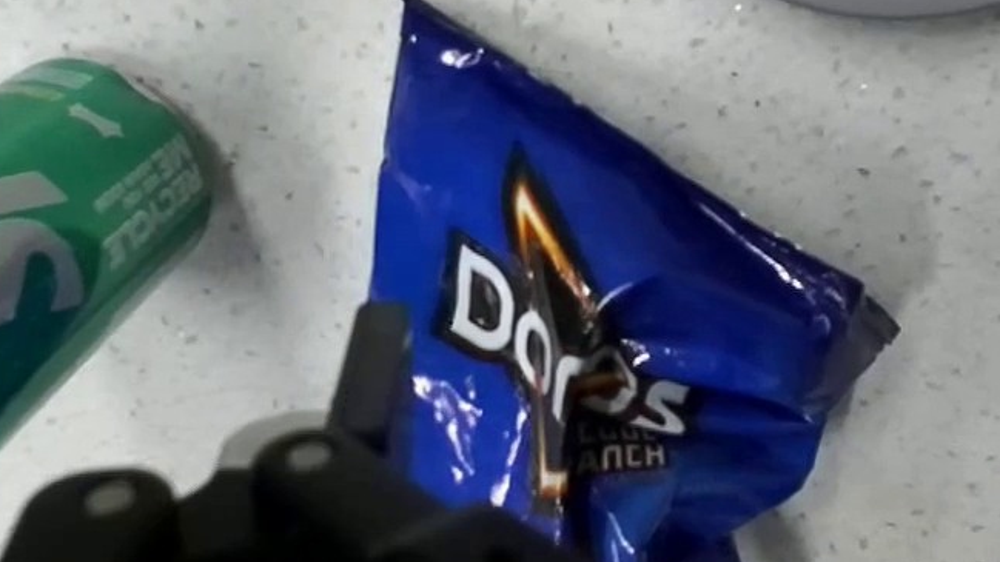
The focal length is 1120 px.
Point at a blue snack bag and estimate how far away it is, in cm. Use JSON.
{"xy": [641, 342], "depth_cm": 20.7}
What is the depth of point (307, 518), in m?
0.10
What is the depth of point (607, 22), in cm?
23.5
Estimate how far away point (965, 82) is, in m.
0.23
